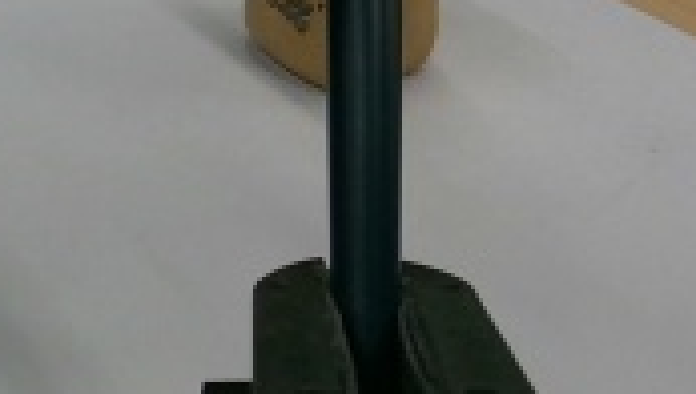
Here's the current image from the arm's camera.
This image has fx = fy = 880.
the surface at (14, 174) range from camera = 0.309 meters
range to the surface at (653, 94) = 0.396 meters
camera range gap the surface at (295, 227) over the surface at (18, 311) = 0.046 meters
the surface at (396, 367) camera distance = 0.083 meters
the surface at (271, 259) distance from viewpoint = 0.287 meters
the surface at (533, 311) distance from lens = 0.279 meters
